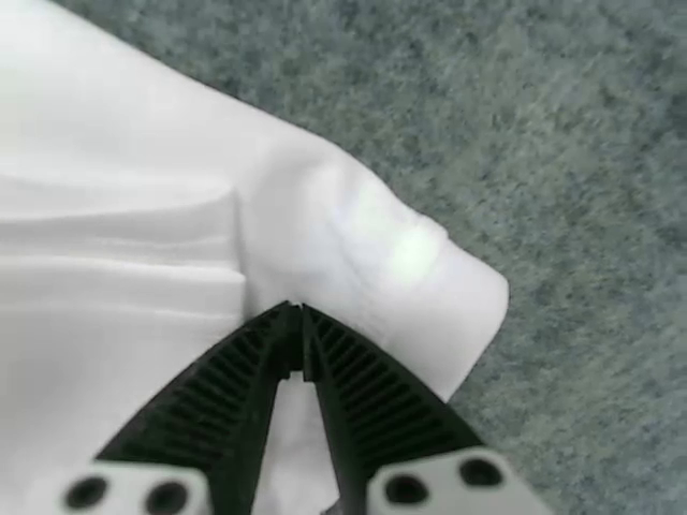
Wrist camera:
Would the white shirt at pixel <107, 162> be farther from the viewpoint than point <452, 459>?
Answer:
Yes.
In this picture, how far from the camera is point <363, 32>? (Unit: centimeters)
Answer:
Around 10.1 cm.
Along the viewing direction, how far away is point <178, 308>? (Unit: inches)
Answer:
Around 4.5 in.
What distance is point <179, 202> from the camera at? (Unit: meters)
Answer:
Around 0.105 m.
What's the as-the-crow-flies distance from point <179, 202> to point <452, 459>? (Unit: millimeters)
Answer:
Around 74 mm.
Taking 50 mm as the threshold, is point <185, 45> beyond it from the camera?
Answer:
Yes.
